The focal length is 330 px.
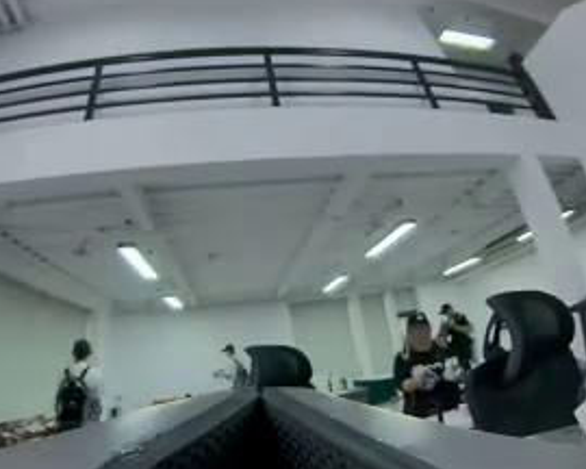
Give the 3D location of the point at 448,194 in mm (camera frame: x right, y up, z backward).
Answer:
(1845, 468, -3753)

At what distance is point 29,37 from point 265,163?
3.092 m

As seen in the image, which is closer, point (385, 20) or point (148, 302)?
point (385, 20)

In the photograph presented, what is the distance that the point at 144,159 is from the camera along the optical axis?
1.943 metres

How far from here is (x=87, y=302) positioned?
5.041 metres

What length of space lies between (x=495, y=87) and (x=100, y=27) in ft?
14.296

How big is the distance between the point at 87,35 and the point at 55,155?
176.3 centimetres

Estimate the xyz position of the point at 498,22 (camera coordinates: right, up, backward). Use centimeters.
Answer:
(312.4, 309.4, -402.9)

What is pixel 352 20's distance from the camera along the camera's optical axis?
10.765 feet

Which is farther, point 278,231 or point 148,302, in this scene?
point 148,302

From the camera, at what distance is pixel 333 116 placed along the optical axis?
230.4 centimetres

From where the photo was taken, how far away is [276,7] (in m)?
3.149

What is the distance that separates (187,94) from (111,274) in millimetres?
3374

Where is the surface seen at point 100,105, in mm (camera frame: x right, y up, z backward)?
(-1483, 1021, -2191)

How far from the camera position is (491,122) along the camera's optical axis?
8.605 ft

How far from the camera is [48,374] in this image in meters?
3.670

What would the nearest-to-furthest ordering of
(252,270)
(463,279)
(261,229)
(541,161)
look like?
(541,161), (261,229), (252,270), (463,279)

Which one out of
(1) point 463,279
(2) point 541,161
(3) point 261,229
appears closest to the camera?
(2) point 541,161

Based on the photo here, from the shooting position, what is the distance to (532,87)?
3.224 m

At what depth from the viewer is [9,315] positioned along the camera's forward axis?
119.48 inches

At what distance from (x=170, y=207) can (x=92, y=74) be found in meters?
1.410

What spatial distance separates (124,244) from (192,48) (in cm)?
199.7

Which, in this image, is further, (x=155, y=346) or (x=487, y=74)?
(x=155, y=346)
